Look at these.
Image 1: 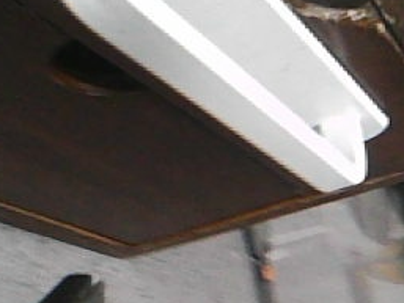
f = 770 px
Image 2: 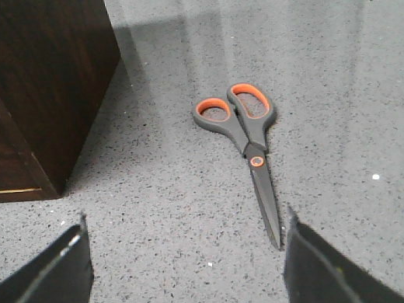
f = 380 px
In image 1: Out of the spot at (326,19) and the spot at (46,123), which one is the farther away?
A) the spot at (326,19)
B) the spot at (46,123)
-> B
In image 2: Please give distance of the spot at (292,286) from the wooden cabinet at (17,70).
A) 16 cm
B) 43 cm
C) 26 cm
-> C
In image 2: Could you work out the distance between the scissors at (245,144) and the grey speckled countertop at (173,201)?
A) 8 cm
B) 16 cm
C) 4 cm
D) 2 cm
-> A
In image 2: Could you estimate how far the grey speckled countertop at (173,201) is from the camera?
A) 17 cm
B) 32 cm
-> B
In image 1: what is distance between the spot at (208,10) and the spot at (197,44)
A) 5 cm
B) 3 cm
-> B
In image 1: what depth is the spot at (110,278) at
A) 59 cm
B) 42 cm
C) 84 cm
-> B
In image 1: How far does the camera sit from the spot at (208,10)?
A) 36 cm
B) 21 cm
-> B
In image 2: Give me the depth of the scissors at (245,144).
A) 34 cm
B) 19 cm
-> A
